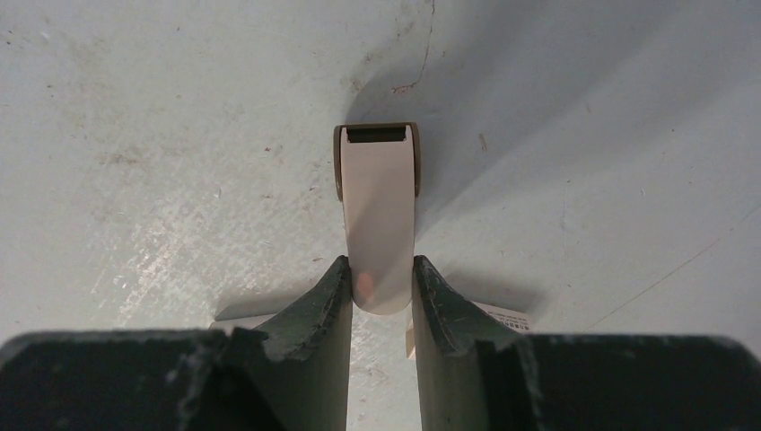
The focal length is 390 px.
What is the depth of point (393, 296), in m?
0.138
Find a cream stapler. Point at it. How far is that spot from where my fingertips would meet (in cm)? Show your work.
Where the fingertips would meet: pixel (381, 263), depth ≈ 14.9 cm
Cream stapler: pixel (379, 206), depth ≈ 12.5 cm
Forward = object depth - fingertip depth = 12.5 - 14.9 = -2.4 cm
Right of the fingertips ≈ -0.1 cm
Down from the fingertips ≈ -2.1 cm
Total distance = √(forward² + right² + down²) = √((-2.4)² + (-0.1)² + (-2.1)²) = 3.2 cm
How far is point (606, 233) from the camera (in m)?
0.167
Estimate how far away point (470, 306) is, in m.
0.093
